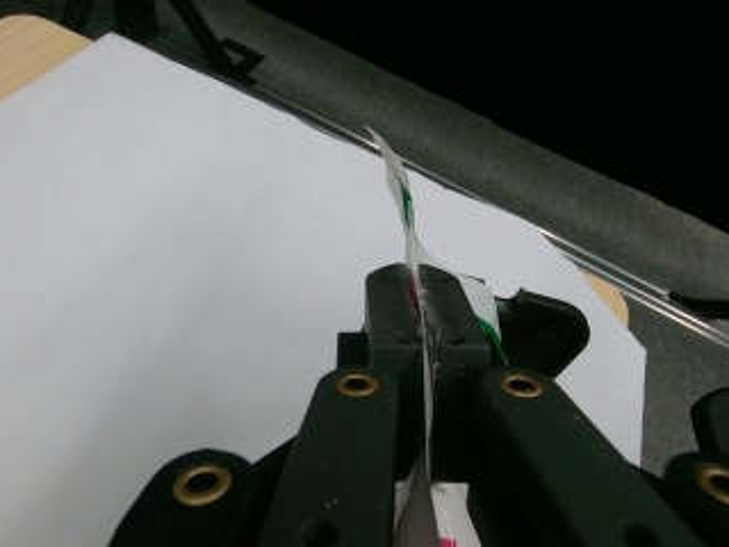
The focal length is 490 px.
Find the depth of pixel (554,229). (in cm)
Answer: Around 148.5 cm
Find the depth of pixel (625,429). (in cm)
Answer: Around 32.8 cm
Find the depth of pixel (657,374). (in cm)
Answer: Around 127.9 cm
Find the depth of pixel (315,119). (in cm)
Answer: Around 148.0 cm
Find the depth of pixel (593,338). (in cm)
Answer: Around 36.2 cm
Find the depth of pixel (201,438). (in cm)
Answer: Around 26.4 cm
